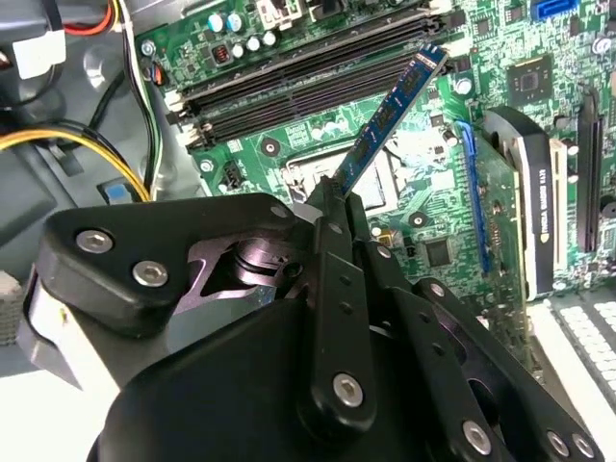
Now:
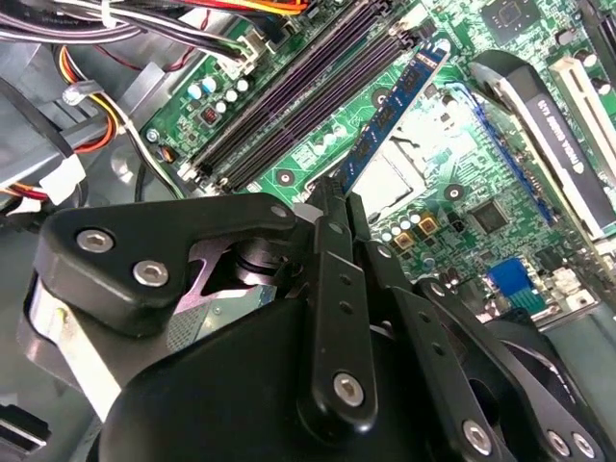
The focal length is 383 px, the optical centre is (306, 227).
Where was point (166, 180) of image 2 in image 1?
[145, 103]
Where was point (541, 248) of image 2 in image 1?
[467, 294]
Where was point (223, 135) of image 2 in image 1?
[228, 82]
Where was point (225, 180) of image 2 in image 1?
[209, 126]
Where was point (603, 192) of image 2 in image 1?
[552, 265]
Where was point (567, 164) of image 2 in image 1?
[537, 231]
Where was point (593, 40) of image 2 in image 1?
[580, 134]
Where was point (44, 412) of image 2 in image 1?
out of view
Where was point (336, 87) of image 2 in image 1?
[357, 81]
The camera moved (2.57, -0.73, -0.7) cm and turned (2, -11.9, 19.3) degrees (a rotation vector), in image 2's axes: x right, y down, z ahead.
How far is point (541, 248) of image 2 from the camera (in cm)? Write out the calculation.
In image 1: (467, 294)
Lens distortion: small
Without the rotation = (467, 294) rotated by (-2, 11.9, -19.3) degrees = (589, 238)
Shift in x = 589 - 541 = 48 px
Pixels from centre = 589 - 306 = 283 px
Depth = (focal length × move right - pixels from centre × move ahead) / shift = (383 × 2.57 - 283 × (-0.7)) / 48 = (984.31 - (-198.1)) / 48 = 1182.41 / 48 = 24.6 cm
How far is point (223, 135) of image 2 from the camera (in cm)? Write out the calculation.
In image 1: (228, 82)
Lens distortion: small
Without the rotation = (228, 82) rotated by (-2, 11.9, -19.3) degrees = (268, 121)
Shift in x = 268 - 223 = 45 px
Pixels from centre = 268 - 306 = -38 px
Depth = (focal length × move right - pixels from centre × move ahead) / shift = (383 × 2.57 - (-38) × (-0.7)) / 45 = (984.31 - 26.6) / 45 = 957.71 / 45 = 21.3 cm
